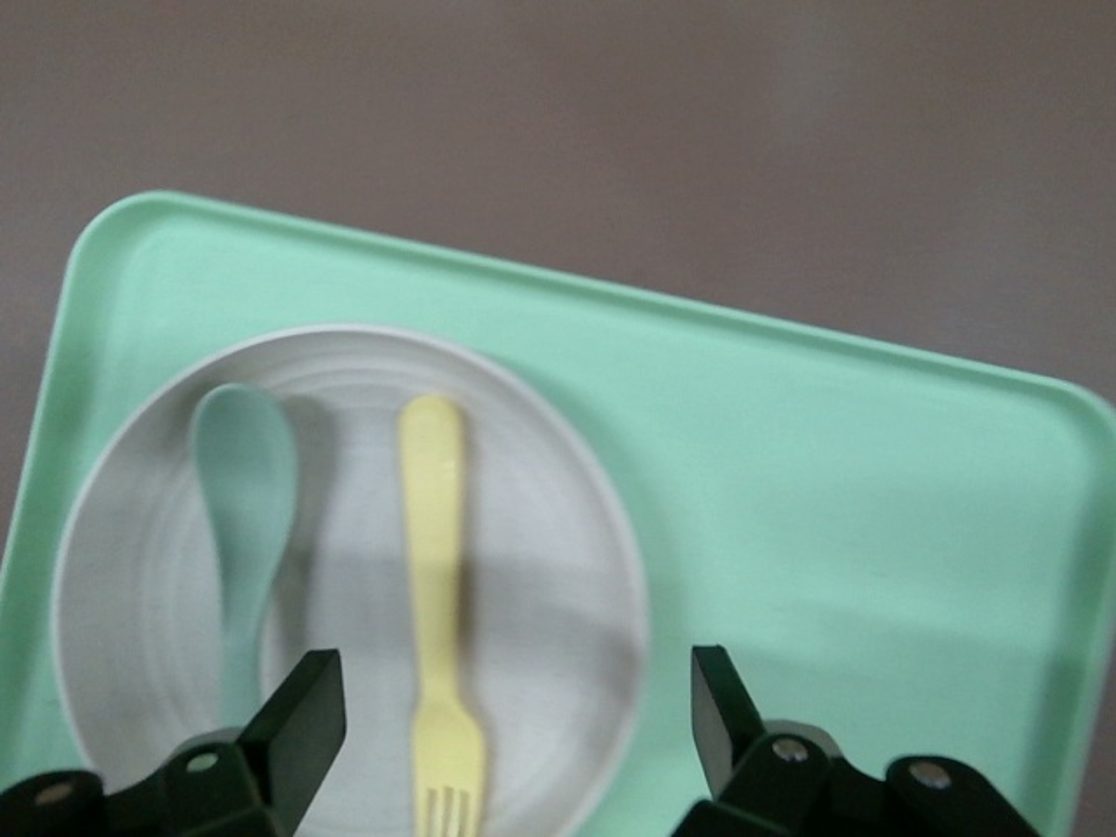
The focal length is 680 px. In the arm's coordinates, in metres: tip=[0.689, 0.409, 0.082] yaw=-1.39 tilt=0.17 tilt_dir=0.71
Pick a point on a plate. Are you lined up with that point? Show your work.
Plate: pixel (555, 605)
Going straight down, the gripper lands at: (548, 596)
Offset right in the picture ≈ 0.002 m
Offset up in the picture ≈ -0.003 m
Picture right, in the arm's axes = (cos(yaw), sin(yaw)) = (cos(-1.39), sin(-1.39)) = (0.180, -0.984)
Picture up, in the arm's axes = (-sin(yaw), cos(yaw)) = (0.984, 0.180)
Move = offset right * picture right + offset up * picture up = 0.002 * (0.180, -0.984) + (-0.003) * (0.984, 0.180) = (-0.003, -0.003) m
Target = tip + move = (0.689, 0.409) + (-0.003, -0.003) = (0.686, 0.406) m
Distance to move = sqrt((-0.003)^2 + (-0.003)^2) = 0.004 m
Lined up (within 0.02 m)? 0.004 < 0.02, so yes
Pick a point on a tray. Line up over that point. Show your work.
Tray: pixel (881, 518)
Going straight down, the gripper lands at: (548, 596)
Offset right in the picture ≈ 0.117 m
Offset up in the picture ≈ 0.026 m
Picture right, in the arm's axes = (cos(yaw), sin(yaw)) = (cos(-1.39), sin(-1.39)) = (0.180, -0.984)
Picture up, in the arm's axes = (-sin(yaw), cos(yaw)) = (0.984, 0.180)
Move = offset right * picture right + offset up * picture up = 0.117 * (0.180, -0.984) + 0.026 * (0.984, 0.180) = (0.047, -0.110) m
Target = tip + move = (0.689, 0.409) + (0.047, -0.110) = (0.736, 0.299) m
Distance to move = sqrt(0.047^2 + (-0.110)^2) = 0.120 m
Lined up to begin with (within 0.02 m)? 0.120 >= 0.02, so no
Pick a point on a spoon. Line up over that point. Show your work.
Spoon: pixel (241, 436)
Going straight down, the gripper lands at: (548, 596)
Offset right in the picture ≈ -0.100 m
Offset up in the picture ≈ 0.057 m
Picture right, in the arm's axes = (cos(yaw), sin(yaw)) = (cos(-1.39), sin(-1.39)) = (0.180, -0.984)
Picture up, in the arm's axes = (-sin(yaw), cos(yaw)) = (0.984, 0.180)
Move = offset right * picture right + offset up * picture up = -0.100 * (0.180, -0.984) + 0.057 * (0.984, 0.180) = (0.038, 0.109) m
Target = tip + move = (0.689, 0.409) + (0.038, 0.109) = (0.727, 0.518) m
Distance to move = sqrt(0.038^2 + 0.109^2) = 0.115 m
Lined up to begin with (within 0.02 m)? 0.115 >= 0.02, so no
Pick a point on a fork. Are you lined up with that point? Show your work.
Fork: pixel (447, 740)
Going straight down, the gripper lands at: (548, 596)
Offset right in the picture ≈ -0.034 m
Offset up in the picture ≈ -0.049 m
Picture right, in the arm's axes = (cos(yaw), sin(yaw)) = (cos(-1.39), sin(-1.39)) = (0.180, -0.984)
Picture up, in the arm's axes = (-sin(yaw), cos(yaw)) = (0.984, 0.180)
Move = offset right * picture right + offset up * picture up = -0.034 * (0.180, -0.984) + (-0.049) * (0.984, 0.180) = (-0.054, 0.025) m
Target = tip + move = (0.689, 0.409) + (-0.054, 0.025) = (0.635, 0.434) m
Distance to move = sqrt((-0.054)^2 + 0.025^2) = 0.060 m
Lined up (within 0.02 m)? 0.060 >= 0.02, so no
